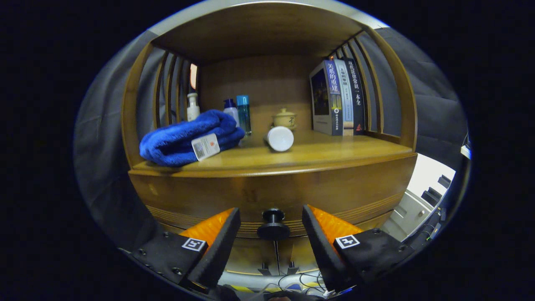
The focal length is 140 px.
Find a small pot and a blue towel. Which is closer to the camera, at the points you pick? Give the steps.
Small pot: pixel (285, 118), depth ≈ 40.0 cm
Blue towel: pixel (166, 149), depth ≈ 14.3 cm
Comparison: 14.3 < 40.0
Answer: blue towel
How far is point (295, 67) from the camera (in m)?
0.427
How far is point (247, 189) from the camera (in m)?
0.159
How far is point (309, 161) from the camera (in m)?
0.162
